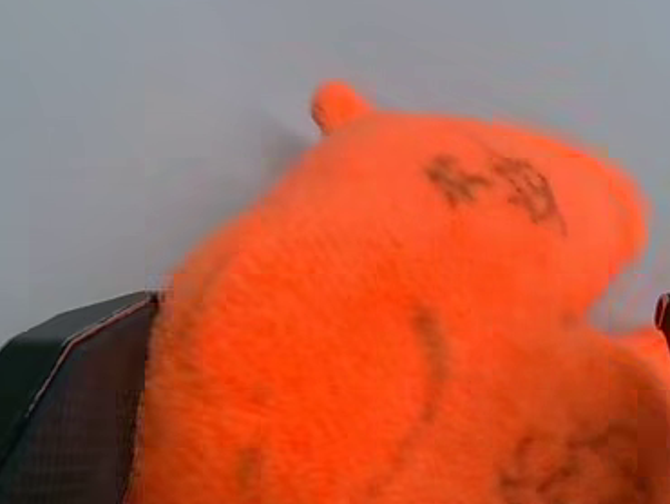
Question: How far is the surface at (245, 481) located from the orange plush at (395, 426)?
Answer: 0.019 m or so.

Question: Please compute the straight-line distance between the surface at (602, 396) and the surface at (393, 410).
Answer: approx 0.030 m

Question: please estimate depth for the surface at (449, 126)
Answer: The surface at (449, 126) sits about 0.114 m away.

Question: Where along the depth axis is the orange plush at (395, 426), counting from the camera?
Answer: I'd estimate 0.086 m.

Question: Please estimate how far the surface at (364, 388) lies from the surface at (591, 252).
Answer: That's roughly 0.046 m.

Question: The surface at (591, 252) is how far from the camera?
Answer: The camera is 0.110 m from the surface at (591, 252).

